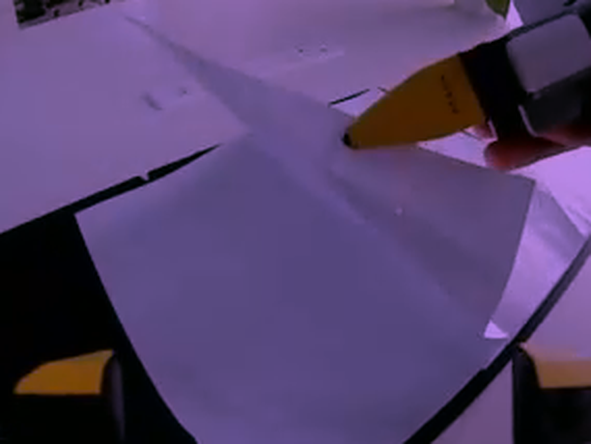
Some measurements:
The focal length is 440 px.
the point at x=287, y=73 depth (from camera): 21.6 inches.
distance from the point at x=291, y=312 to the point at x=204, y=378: 2.8 inches.
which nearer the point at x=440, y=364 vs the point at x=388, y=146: The point at x=388, y=146.
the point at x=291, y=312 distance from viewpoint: 10.9 inches.
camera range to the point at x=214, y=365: 9.8 inches.
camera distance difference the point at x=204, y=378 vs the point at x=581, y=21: 4.8 inches.
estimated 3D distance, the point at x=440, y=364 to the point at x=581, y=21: 7.8 inches.
